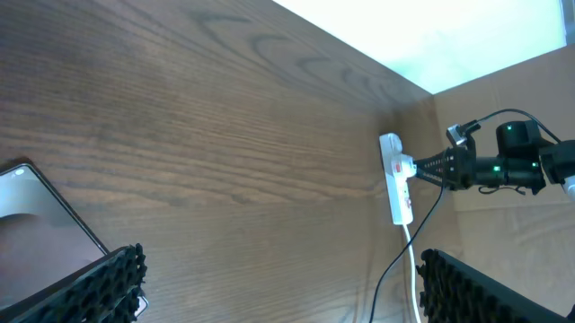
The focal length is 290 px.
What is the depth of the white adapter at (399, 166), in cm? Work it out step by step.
True size ≈ 20.3 cm
Endpoints: (394, 134), (409, 222)
Size in pixels = sqrt((409 - 394)^2 + (222 - 134)^2) = 89 px
Depth = focal length * true size / size in pixels = 290 * 20.3 / 89 = 66.1 cm
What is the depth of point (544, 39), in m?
0.749
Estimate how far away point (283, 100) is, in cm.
48.0
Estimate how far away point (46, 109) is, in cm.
25.6
